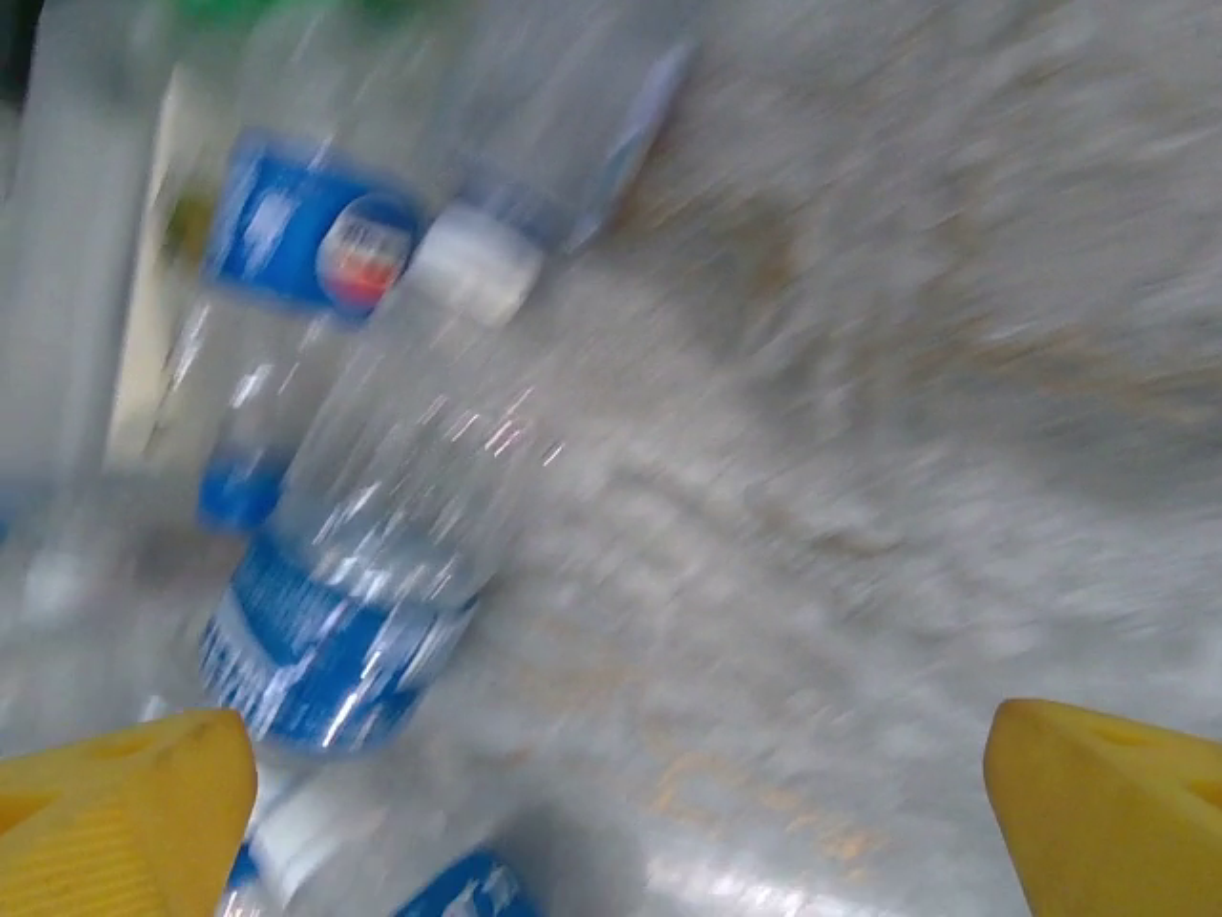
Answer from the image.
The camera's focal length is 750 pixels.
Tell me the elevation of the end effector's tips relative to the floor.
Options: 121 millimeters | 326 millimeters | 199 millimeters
121 millimeters
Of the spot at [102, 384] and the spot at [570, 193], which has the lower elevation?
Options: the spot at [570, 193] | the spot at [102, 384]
the spot at [570, 193]
